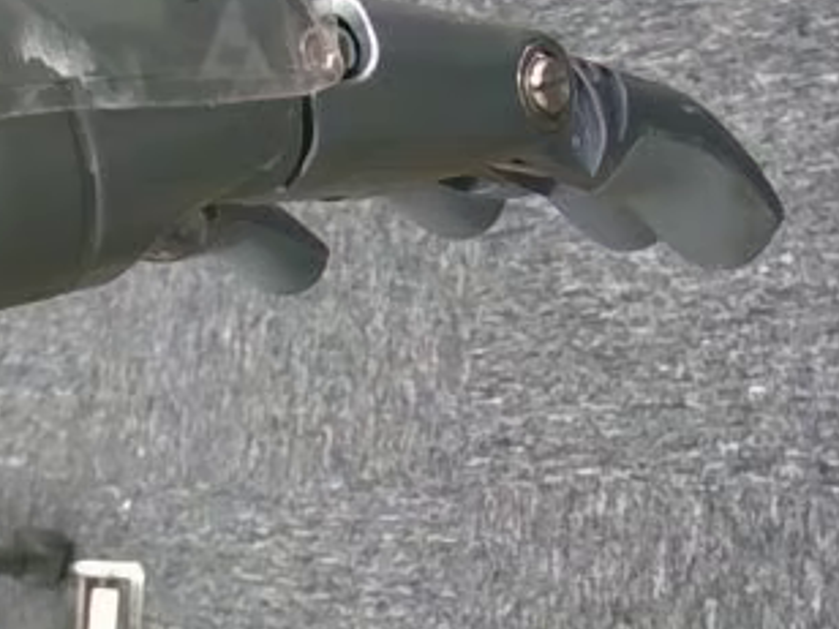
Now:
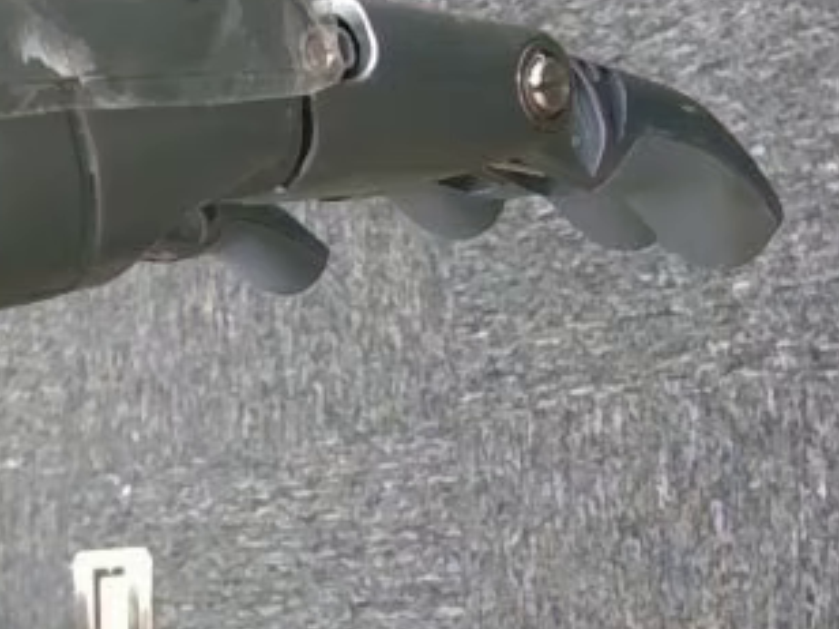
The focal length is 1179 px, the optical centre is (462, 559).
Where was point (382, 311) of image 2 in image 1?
[399, 364]
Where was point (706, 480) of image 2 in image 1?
[703, 578]
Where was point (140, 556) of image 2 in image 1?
[133, 571]
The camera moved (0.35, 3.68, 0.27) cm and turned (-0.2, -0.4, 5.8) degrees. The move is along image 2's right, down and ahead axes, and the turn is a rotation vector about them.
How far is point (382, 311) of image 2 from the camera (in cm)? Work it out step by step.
In image 1: (399, 364)
Lens distortion: small
With the camera's turn undone = (399, 364) rotated by (0.2, 0.4, -5.8) degrees = (388, 367)
Parallax in y = 367 - 311 = 56 px
Pixels from centre = 367 - 559 = -192 px
Depth = (focal length · move down - pixels from centre · move ahead) / parallax = (1179 · 3.68 - (-192) · 0.27) / 56 = (4338.72 - (-51.84)) / 56 = 4390.56 / 56 = 78.4 cm
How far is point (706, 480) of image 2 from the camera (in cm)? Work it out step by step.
In image 1: (703, 578)
Lens distortion: small
With the camera's turn undone = (703, 578) rotated by (0.2, 0.4, -5.8) degrees = (712, 549)
Parallax in y = 549 - 480 = 69 px
Pixels from centre = 549 - 559 = -10 px
Depth = (focal length · move down - pixels from centre · move ahead) / parallax = (1179 · 3.68 - (-10) · 0.27) / 69 = (4338.72 - (-2.7)) / 69 = 4341.42 / 69 = 62.9 cm
